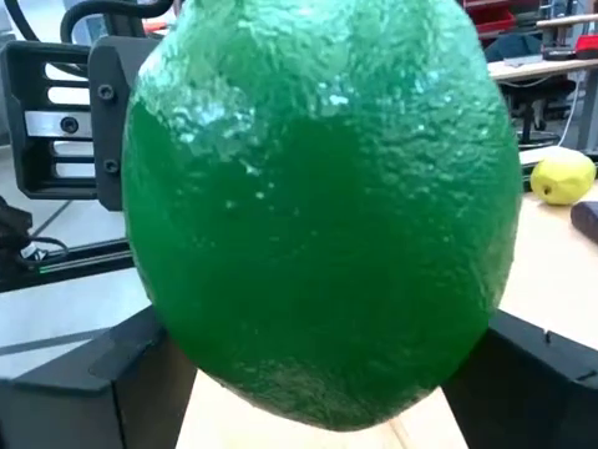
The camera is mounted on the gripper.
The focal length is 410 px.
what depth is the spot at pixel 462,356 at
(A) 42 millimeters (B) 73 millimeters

(B) 73 millimeters

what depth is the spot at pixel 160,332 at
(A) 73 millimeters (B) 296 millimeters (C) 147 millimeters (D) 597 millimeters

(A) 73 millimeters

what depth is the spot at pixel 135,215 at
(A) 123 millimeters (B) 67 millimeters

(B) 67 millimeters

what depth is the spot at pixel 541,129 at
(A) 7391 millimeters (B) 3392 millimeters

(B) 3392 millimeters

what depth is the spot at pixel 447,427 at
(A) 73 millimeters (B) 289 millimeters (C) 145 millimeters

(B) 289 millimeters

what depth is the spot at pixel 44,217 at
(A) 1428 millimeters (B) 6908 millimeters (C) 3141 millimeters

(C) 3141 millimeters

